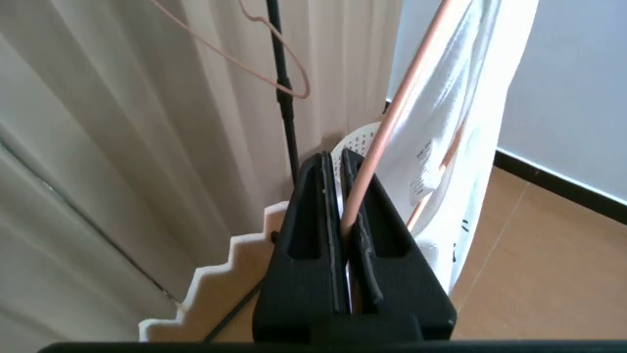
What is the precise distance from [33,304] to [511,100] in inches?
74.34

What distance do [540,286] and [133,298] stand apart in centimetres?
145.8

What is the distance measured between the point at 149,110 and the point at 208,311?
0.777m

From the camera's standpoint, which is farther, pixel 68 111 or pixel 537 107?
pixel 537 107

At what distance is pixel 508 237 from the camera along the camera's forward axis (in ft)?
4.521

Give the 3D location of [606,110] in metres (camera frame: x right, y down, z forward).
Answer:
(1.155, -0.260, 1.222)

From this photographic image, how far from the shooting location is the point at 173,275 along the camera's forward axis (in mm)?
1098

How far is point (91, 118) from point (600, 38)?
1.594 meters

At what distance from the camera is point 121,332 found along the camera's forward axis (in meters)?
1.035

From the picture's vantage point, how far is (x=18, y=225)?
655mm

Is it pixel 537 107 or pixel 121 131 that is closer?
pixel 121 131

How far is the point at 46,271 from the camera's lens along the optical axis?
74.3 centimetres

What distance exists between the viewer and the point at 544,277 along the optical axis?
1.237 m

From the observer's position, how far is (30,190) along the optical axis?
2.057 ft

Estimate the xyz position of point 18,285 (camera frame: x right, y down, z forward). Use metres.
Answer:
(-0.648, 0.241, 0.701)

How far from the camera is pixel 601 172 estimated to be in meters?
1.370

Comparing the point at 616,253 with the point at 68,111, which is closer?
the point at 68,111

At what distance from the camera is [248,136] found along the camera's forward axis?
1.004m

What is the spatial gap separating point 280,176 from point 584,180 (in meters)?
1.399

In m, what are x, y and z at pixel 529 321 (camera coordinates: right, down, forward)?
(0.788, 0.517, 1.126)

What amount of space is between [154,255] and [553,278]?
4.797 feet
